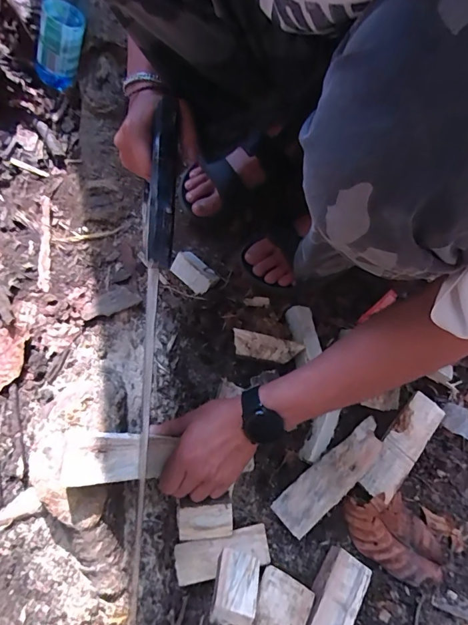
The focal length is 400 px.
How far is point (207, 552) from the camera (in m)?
0.46
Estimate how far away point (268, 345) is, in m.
0.55
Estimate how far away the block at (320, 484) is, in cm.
50.4
